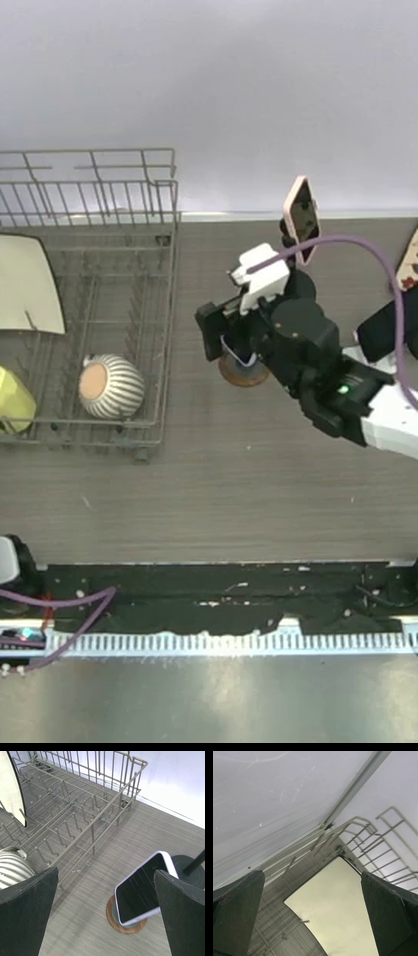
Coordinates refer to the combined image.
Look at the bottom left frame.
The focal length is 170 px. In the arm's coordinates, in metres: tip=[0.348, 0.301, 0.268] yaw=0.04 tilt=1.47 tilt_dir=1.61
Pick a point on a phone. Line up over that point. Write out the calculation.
Phone: pixel (144, 889)
Where the gripper would land: (101, 927)
Gap right in the picture ≈ 0.061 m
Gap up in the picture ≈ 0.028 m
Picture right, in the arm's axes = (cos(yaw), sin(yaw)) = (cos(0.04), sin(0.04)) = (0.999, 0.040)
Picture up, in the arm's axes = (-sin(yaw), cos(yaw)) = (-0.040, 0.999)
Move = gap right × picture right + gap up × picture up = 0.061 × (0.999, 0.040) + 0.028 × (-0.040, 0.999) = (0.060, 0.030) m
Goal = tip + move = (0.348, 0.301) + (0.060, 0.030) = (0.408, 0.331) m
Distance to move = √(0.060² + 0.030²) = 0.067 m
Lined up before the move (within 0.02 m)? 0.067 ≥ 0.02, so no
